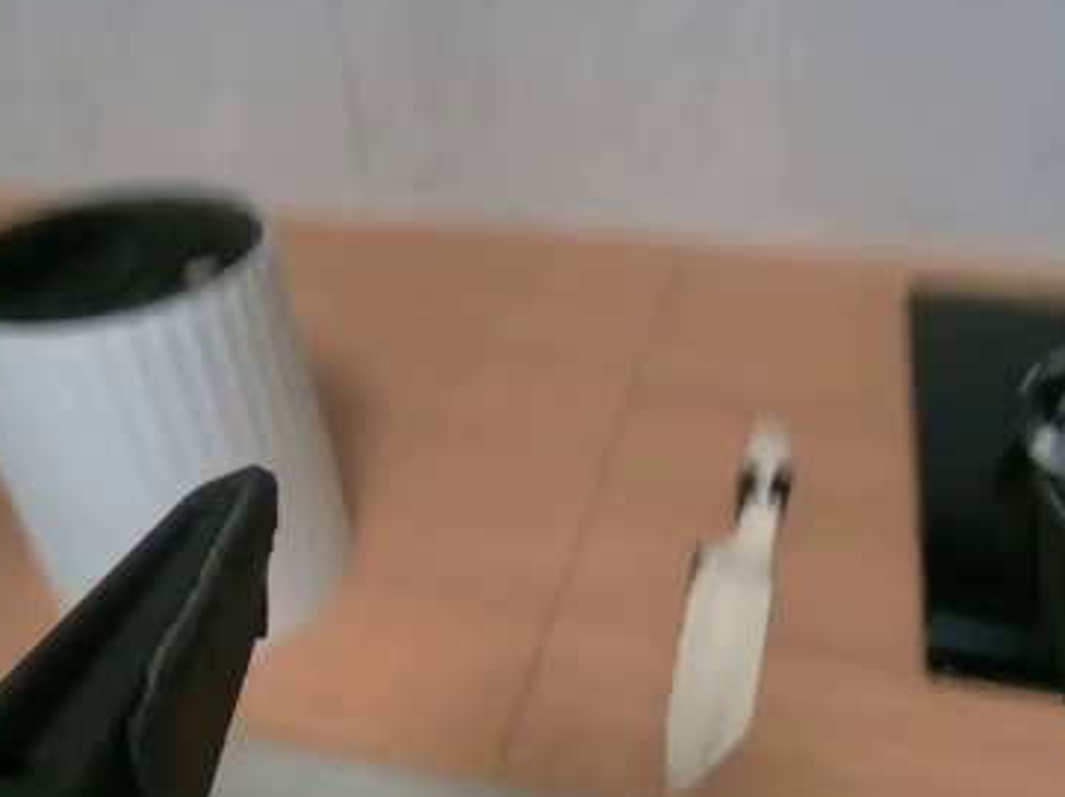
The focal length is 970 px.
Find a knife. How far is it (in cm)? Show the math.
Location: (724, 618)
Endpoints: (688, 601), (767, 615)
Apparent span = sqrt((767 - 688)^2 + (615 - 601)^2) = 80 px
Real span ≈ 4.1 cm
Distance = focal length * real span / apparent span = 970 * 4.1 / 80 = 49.7 cm
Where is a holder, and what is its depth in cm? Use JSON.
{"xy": [143, 382], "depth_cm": 38.4}
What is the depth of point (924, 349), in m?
0.71
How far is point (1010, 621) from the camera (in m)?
0.51
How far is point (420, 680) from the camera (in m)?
0.49
